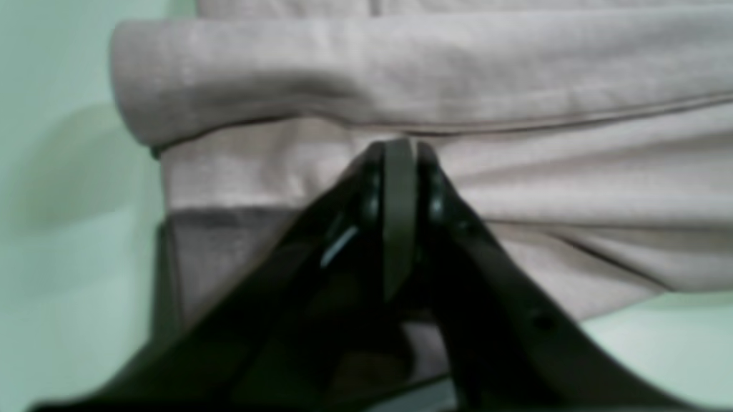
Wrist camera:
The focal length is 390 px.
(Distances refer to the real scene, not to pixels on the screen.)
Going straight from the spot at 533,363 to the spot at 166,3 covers 171 mm.
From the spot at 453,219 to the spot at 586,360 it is 41 mm.
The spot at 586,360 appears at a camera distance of 55 mm.
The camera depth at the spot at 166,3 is 152 mm.
